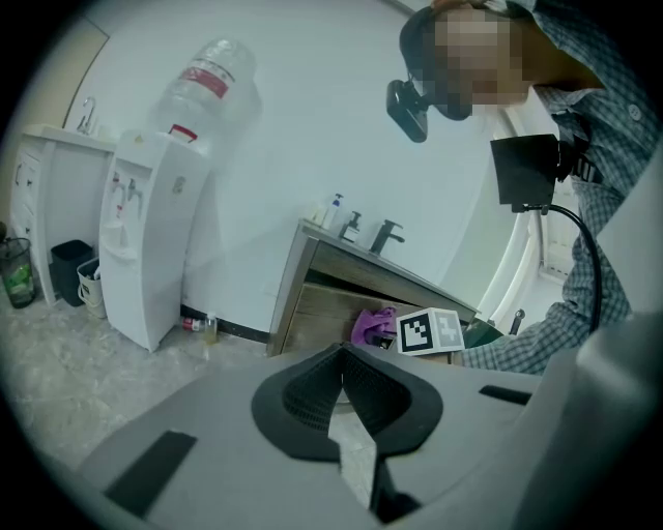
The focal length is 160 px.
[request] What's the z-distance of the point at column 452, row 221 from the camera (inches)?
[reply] approximately 36.9 inches
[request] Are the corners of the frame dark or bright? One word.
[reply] Dark
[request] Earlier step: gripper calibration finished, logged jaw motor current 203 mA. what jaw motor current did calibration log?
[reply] Calibration logged a jaw motor current of 203 mA.
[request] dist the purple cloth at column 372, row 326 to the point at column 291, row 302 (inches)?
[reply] approximately 7.4 inches
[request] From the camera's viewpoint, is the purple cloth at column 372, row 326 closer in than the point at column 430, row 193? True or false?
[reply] true
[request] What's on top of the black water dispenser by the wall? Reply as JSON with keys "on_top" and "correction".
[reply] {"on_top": "large clear water bottle", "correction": "the dispenser is white, not black"}
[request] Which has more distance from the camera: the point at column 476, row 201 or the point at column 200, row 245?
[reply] the point at column 476, row 201
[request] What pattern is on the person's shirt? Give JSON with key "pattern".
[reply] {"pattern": "checked"}
